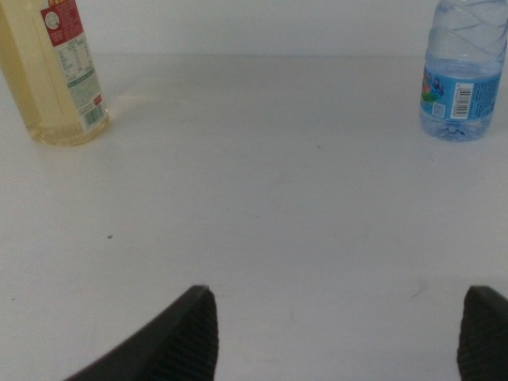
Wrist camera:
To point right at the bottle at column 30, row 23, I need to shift 8.9 inches to the left and 2.4 inches up.
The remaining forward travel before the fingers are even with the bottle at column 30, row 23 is 11.6 inches.
